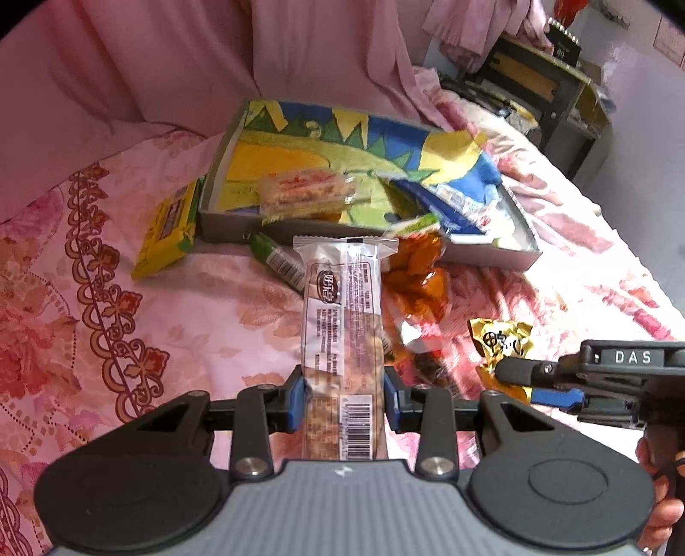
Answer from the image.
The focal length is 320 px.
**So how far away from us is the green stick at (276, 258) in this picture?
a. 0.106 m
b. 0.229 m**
b

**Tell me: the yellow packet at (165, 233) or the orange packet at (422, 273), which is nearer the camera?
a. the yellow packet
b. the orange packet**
a

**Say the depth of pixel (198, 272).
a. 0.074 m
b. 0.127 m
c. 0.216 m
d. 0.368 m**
c

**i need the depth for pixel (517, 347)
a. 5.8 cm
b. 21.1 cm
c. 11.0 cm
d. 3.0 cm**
b

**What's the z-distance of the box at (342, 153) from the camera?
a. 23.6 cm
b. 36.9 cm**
b

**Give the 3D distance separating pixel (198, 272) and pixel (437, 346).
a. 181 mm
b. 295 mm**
a

